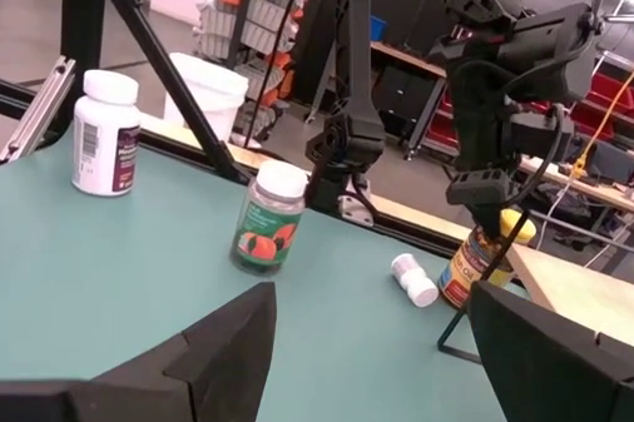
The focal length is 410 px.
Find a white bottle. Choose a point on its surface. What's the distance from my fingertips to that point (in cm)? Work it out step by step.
Where the fingertips would meet: pixel (371, 298), depth ≈ 10.9 cm
White bottle: pixel (107, 112), depth ≈ 42.3 cm
Ahead = object depth - fingertip depth = 42.3 - 10.9 = 31.4 cm
Right of the fingertips ≈ -24.6 cm
Down from the fingertips ≈ -14.1 cm
Total distance = sqrt(ahead^2 + right^2 + down^2) = sqrt(31.4^2 + (-24.6)^2 + (-14.1)^2) = 42.3 cm
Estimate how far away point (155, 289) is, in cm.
37.1
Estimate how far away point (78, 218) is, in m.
0.416
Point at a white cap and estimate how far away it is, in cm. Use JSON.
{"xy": [109, 87], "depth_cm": 41.8}
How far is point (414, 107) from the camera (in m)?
4.316
